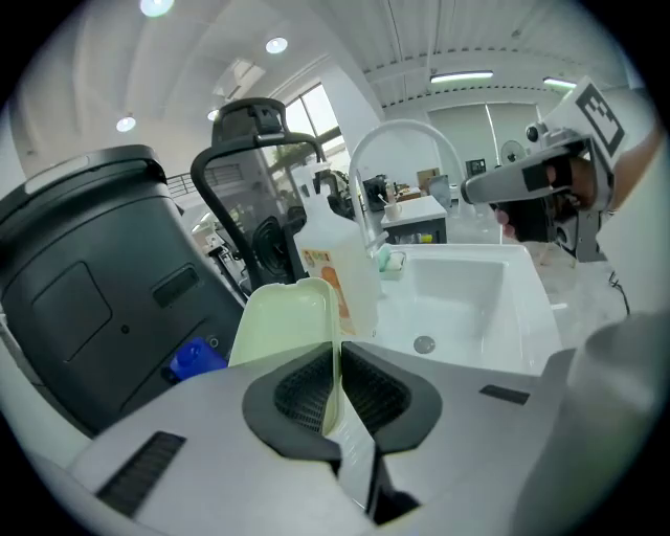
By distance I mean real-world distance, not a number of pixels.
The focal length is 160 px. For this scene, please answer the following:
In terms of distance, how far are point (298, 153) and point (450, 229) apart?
2.973 metres

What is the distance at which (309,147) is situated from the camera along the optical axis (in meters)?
0.567

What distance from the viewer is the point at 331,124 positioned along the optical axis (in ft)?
12.984

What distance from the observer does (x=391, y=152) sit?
3.764 meters

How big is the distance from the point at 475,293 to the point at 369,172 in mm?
4851

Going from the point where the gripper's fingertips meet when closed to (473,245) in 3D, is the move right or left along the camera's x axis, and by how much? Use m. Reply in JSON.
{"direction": "right", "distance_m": 0.427}

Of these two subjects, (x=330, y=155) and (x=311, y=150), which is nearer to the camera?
(x=311, y=150)

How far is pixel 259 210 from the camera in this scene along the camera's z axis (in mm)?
532

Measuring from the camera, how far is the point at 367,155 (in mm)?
3989

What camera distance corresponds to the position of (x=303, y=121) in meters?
4.162

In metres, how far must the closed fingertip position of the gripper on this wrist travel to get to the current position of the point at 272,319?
0.076

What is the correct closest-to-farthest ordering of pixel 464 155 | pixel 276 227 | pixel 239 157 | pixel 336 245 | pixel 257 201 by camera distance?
pixel 336 245, pixel 239 157, pixel 257 201, pixel 276 227, pixel 464 155

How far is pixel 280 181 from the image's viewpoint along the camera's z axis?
1.784ft

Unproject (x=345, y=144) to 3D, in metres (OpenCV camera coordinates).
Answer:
(0.296, -3.635, 4.000)

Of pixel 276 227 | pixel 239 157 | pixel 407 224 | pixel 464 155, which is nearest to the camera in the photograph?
pixel 239 157

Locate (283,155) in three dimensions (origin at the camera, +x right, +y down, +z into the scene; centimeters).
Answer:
(-19.6, -41.9, 50.3)

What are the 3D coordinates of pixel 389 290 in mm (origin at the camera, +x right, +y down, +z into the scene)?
(158, 67, 448)

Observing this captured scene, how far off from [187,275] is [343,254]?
1.229 feet

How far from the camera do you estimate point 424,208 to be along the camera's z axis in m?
1.012

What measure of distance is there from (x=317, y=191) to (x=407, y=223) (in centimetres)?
90.1

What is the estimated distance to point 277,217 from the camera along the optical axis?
60.3 centimetres

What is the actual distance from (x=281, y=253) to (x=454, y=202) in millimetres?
5127

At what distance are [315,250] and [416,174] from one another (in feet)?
16.632

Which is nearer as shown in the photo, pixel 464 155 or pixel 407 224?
pixel 407 224

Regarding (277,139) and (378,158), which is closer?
(277,139)

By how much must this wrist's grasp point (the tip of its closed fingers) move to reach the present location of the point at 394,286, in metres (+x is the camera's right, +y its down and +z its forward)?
(0.162, 0.001, 0.338)
